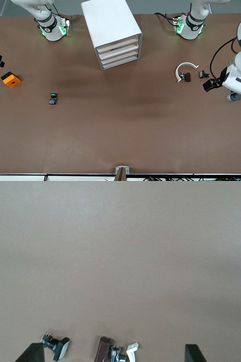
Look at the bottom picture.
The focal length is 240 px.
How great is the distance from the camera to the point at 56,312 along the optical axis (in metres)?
0.575

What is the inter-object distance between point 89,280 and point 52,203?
0.188 meters

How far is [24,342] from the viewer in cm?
59.9

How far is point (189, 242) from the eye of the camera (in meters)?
0.507

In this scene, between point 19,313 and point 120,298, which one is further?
point 19,313

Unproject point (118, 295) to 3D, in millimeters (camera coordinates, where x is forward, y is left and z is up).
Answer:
(548, 4, -55)

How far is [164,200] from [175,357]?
35.7cm

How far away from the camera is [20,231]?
1.805 feet

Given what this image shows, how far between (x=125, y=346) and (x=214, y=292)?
24.0 centimetres

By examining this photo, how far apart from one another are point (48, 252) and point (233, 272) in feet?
1.351

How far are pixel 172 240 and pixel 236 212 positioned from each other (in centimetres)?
14.3

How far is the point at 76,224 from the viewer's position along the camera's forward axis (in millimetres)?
531

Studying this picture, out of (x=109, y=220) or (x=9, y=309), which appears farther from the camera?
(x=9, y=309)

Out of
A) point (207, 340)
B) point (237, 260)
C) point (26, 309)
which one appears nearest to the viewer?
point (237, 260)

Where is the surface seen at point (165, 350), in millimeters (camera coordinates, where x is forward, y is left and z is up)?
(557, -107, -183)

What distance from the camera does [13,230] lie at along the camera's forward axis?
1.810 ft

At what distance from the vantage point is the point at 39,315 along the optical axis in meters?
0.582

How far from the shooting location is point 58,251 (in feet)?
1.796

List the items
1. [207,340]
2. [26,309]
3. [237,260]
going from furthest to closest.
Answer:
[26,309], [207,340], [237,260]

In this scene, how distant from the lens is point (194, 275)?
1.700 ft

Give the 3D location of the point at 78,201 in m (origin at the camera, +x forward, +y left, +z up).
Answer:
(0.521, 0.091, 0.152)

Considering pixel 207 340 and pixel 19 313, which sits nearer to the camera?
pixel 207 340

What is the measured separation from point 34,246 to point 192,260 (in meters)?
0.356
